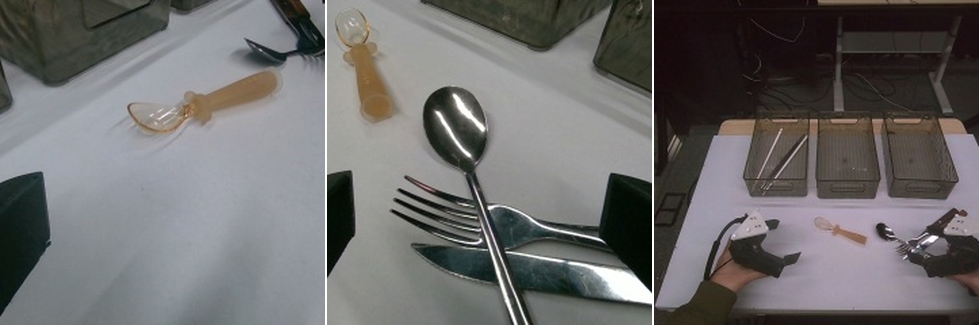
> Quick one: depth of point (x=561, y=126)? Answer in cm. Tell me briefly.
The image puts point (x=561, y=126) at a depth of 17.9 centimetres.
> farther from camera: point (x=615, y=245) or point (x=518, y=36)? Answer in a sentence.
Of point (x=615, y=245) and point (x=518, y=36), the one sitting further away is point (x=518, y=36).
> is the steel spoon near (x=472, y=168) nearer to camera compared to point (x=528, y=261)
no
